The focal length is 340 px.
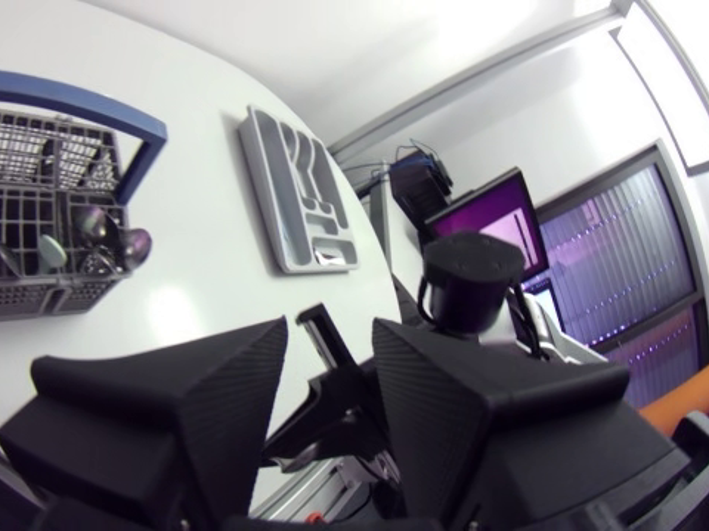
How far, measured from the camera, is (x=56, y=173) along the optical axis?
17.3 centimetres

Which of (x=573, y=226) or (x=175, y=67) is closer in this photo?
(x=175, y=67)

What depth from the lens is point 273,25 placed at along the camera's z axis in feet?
2.18

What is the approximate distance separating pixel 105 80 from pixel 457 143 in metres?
2.18

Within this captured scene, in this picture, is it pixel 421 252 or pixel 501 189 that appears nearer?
pixel 501 189

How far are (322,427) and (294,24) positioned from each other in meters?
0.88

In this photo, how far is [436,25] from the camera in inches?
34.02

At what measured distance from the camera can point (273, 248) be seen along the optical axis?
0.58 m

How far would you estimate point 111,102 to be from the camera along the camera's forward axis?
140 mm

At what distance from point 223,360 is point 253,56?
36.53 inches

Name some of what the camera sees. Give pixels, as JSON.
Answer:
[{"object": "grey drawer organizer", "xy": [300, 188]}]

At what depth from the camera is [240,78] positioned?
71.7 cm

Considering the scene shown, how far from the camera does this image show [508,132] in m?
1.99

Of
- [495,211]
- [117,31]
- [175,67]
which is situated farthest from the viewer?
[495,211]

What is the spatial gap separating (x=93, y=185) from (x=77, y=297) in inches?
3.85

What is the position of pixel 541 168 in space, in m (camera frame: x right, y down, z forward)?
(1.287, -0.630, 1.962)

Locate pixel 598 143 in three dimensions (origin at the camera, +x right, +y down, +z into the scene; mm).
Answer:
(1706, -787, 1739)

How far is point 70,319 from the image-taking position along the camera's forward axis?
241mm
